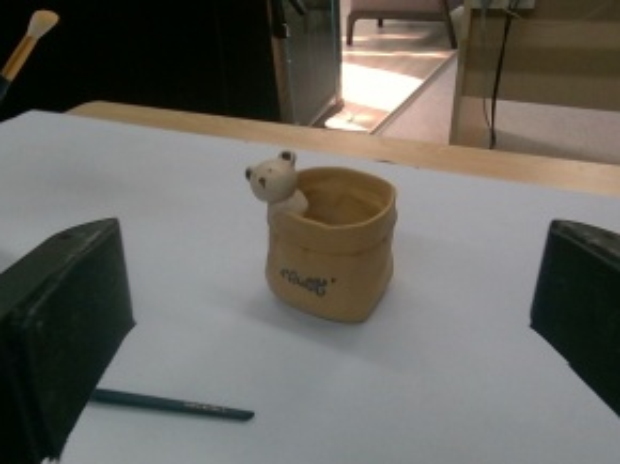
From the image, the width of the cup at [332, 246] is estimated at 7cm.
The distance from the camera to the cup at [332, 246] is 26cm.
